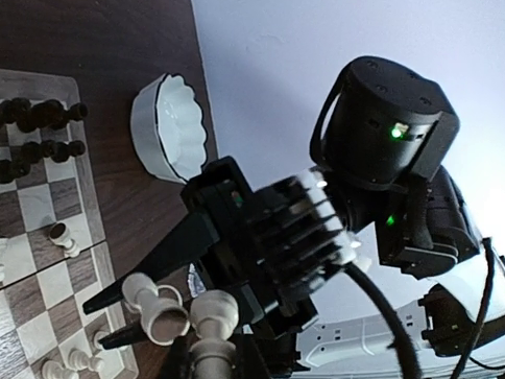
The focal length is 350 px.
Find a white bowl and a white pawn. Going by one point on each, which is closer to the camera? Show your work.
White bowl: at (152, 117), depth ≈ 37.0 cm
White pawn: at (80, 360), depth ≈ 22.5 cm
Compare the depths: 22.5 < 37.0
Closer to the camera: white pawn
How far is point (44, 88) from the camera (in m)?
0.246
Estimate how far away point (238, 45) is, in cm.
68.3
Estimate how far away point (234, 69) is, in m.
0.692
